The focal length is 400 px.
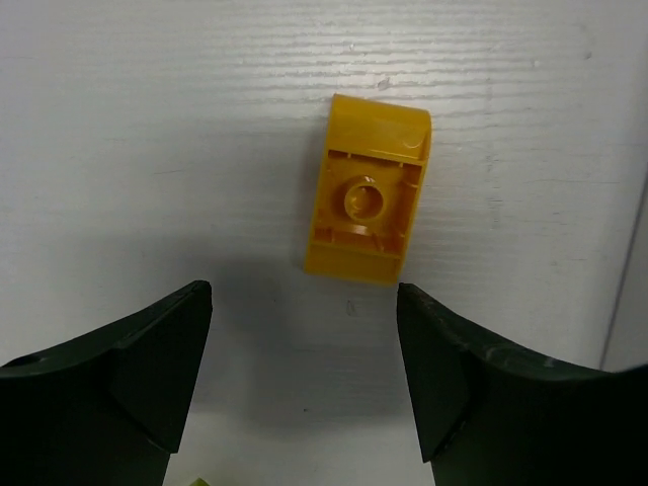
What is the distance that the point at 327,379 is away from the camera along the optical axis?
16.6cm

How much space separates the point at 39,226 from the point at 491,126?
0.170 meters

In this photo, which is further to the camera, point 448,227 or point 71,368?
point 448,227

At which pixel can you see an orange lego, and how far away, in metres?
(367,203), 0.131 metres

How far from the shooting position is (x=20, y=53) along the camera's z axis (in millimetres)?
134

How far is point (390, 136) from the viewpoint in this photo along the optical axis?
12.0 centimetres

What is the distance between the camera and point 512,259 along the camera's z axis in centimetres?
14.9

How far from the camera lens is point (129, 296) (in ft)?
0.518

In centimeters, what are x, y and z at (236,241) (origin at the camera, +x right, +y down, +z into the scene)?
(-3.0, -0.2, 15.0)

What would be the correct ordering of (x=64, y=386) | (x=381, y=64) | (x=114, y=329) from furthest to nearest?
(x=381, y=64) > (x=114, y=329) > (x=64, y=386)

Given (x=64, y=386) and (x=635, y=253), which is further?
(x=635, y=253)

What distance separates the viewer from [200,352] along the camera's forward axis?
138mm

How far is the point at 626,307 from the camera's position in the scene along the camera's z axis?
0.487 feet

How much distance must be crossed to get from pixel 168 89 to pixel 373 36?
2.81 inches

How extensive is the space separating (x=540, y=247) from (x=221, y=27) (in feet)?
0.449

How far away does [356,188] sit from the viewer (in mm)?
127

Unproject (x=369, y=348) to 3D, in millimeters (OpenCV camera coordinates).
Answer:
(21, 41, 161)

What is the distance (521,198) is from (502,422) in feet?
0.333
